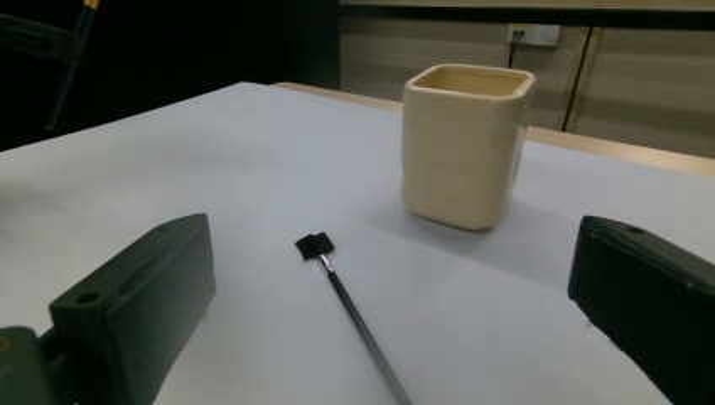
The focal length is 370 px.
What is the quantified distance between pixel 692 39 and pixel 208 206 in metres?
1.46

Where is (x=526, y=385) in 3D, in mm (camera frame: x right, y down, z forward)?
(86, 93, 185)

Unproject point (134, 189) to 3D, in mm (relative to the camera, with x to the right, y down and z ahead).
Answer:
(-229, -12, 375)

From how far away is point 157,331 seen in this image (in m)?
0.07

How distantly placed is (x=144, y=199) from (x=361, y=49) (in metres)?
1.59

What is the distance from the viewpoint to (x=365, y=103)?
638 millimetres

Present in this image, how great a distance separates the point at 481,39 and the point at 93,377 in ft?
5.26

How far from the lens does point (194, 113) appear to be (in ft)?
1.87

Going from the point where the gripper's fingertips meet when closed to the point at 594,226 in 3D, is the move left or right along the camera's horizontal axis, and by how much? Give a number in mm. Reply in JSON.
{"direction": "right", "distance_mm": 44}

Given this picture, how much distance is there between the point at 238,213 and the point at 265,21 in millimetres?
1052

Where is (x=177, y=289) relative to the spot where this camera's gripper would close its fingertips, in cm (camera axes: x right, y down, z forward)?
(-4.4, 1.1, -4.0)

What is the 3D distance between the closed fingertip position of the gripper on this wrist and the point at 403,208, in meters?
0.21

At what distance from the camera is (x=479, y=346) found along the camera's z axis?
205mm

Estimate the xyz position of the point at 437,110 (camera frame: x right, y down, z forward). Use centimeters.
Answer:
(5.5, -6.2, 24.9)

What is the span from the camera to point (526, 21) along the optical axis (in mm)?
993

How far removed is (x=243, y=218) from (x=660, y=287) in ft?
0.98

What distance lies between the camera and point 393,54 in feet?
5.48

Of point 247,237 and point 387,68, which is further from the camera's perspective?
point 387,68

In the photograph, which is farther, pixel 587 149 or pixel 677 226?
pixel 587 149

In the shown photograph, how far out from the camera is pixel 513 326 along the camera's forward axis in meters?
0.21

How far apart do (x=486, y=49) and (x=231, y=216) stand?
4.601 ft

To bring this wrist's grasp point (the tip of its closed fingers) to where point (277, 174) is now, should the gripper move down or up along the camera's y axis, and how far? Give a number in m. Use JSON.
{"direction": "up", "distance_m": 0.035}

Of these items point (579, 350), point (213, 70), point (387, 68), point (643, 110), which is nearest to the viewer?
point (579, 350)

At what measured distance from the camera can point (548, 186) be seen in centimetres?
34.6

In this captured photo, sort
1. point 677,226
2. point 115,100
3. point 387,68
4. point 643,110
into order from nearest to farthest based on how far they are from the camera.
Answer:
point 677,226
point 115,100
point 643,110
point 387,68

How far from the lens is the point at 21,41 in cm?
27.2

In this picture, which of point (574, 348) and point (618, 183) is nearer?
point (574, 348)
